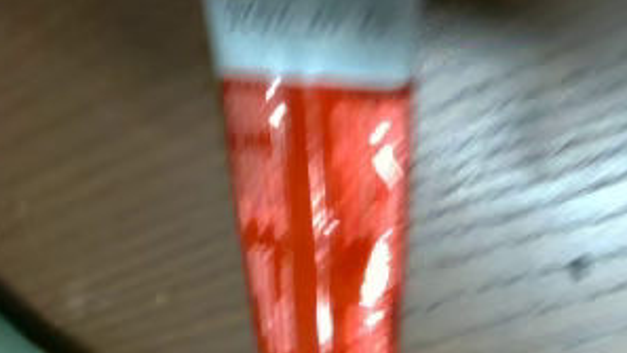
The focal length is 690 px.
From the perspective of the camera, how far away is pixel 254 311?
0.436 ft

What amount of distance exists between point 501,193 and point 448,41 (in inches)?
1.15

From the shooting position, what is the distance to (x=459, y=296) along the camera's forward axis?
0.129 m

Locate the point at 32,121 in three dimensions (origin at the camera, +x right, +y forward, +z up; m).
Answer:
(-0.049, 0.127, 0.010)

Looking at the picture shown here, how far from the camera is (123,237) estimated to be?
0.137 meters

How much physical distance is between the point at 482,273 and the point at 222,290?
52mm

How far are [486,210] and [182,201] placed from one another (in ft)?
0.183

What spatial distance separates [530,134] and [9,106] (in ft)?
0.296

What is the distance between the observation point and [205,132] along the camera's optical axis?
0.397ft

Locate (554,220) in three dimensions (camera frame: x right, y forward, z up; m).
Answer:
(0.042, 0.116, -0.008)

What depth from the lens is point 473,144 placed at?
11.2 centimetres

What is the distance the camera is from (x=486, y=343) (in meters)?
0.134

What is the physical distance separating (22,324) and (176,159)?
6.1 centimetres

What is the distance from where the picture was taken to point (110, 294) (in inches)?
5.78

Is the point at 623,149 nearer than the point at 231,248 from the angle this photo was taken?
Yes

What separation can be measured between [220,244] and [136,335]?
0.112 feet

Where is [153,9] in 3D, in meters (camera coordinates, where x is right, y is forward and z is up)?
(-0.025, 0.111, 0.026)

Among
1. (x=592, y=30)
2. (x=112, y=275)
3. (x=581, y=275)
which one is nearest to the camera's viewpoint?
(x=592, y=30)

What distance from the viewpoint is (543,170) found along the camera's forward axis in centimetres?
11.2

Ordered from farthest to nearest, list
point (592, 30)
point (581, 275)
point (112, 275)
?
point (112, 275) → point (581, 275) → point (592, 30)

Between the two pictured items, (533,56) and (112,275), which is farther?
(112,275)

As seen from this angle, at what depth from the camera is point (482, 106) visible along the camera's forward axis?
10.8cm

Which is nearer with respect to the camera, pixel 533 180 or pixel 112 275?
pixel 533 180
